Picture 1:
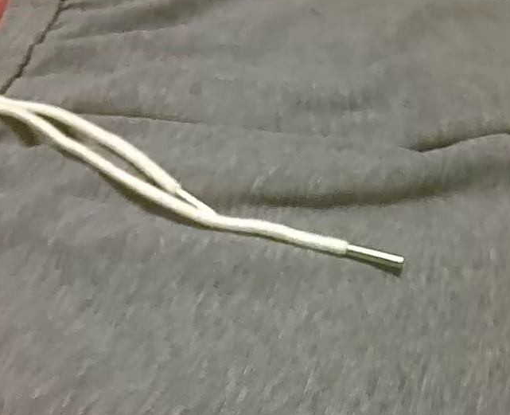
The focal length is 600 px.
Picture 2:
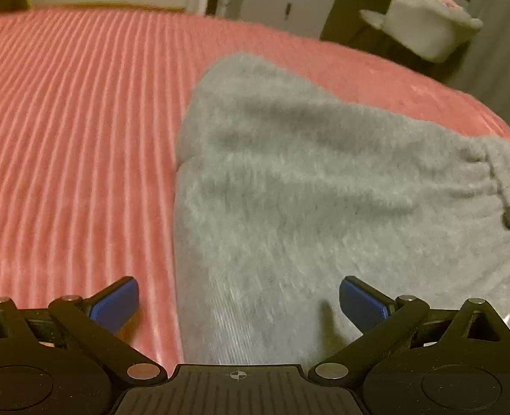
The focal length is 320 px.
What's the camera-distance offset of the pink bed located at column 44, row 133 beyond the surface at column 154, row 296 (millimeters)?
About 47 mm
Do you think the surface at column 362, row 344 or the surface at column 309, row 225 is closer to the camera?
The surface at column 362, row 344
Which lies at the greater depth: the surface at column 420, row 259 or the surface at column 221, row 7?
The surface at column 221, row 7
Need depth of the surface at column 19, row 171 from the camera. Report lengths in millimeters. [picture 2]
About 191 mm
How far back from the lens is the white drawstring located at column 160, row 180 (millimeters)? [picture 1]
About 262 mm
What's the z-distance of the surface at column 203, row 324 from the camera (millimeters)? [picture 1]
About 211 mm
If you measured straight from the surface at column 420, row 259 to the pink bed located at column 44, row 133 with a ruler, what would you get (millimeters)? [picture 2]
About 306 mm
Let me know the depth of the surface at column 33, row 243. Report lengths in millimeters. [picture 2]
About 166 mm
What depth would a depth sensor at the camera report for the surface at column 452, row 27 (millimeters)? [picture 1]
About 395 mm
